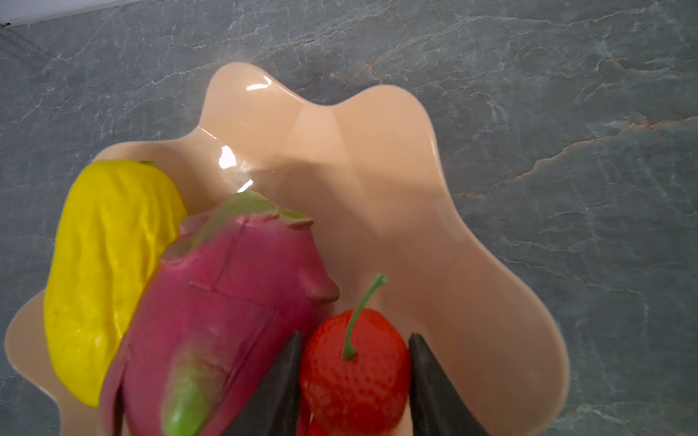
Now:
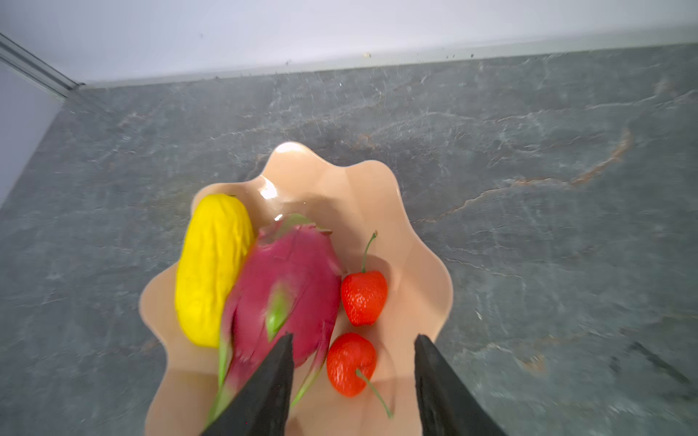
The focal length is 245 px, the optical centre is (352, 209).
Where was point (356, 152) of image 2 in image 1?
[353, 89]
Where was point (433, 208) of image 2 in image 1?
[480, 175]
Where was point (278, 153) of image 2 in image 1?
[217, 85]
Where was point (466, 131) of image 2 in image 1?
[536, 44]
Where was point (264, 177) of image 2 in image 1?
[204, 130]
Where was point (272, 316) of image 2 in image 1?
[175, 415]
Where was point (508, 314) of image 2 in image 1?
[616, 356]
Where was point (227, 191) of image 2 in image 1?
[141, 154]
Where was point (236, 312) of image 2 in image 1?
[121, 390]
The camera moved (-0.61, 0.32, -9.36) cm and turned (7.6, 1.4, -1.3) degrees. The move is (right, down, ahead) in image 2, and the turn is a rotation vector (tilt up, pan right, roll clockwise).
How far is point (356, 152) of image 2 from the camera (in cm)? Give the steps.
Match in image 1: (353, 89)
Lens distortion: small, but non-square pixels can throw off triangulation
Estimated depth ≈ 29.3 cm
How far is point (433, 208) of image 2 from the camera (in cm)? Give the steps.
Match in image 1: (480, 175)
Lens distortion: small
Corrected for the turn = (480, 175) rotated by (-7.6, -1.4, 1.3) degrees = (472, 211)
Shift in x = 472 − 433 = 39 px
Pixels from centre = 472 − 352 = 120 px
Depth = (focal length × move right − pixels from centre × move ahead) ÷ shift = (245 × (-0.61) − 120 × (-9.36)) ÷ 39 = (-149.45 − (-1123.2)) ÷ 39 = 973.75 ÷ 39 = 25.0 cm
